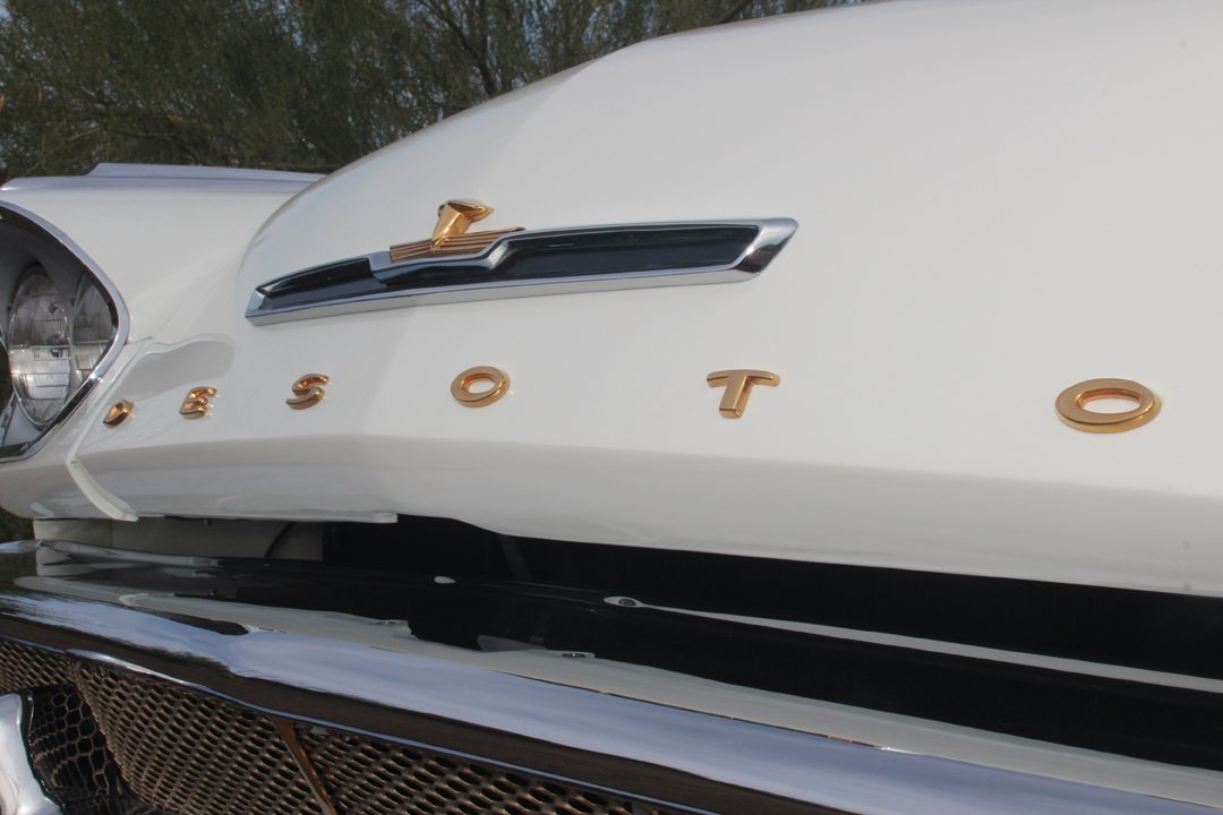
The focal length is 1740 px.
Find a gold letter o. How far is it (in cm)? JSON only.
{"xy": [1106, 391], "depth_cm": 94.2}
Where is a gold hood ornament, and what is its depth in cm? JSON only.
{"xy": [453, 233], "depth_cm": 121.5}
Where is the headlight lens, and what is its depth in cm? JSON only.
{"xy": [40, 348], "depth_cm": 148.3}
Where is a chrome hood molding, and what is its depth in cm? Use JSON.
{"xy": [530, 266], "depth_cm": 117.1}
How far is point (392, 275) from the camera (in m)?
1.231
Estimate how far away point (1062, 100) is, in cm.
106.4
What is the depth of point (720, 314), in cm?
107.9
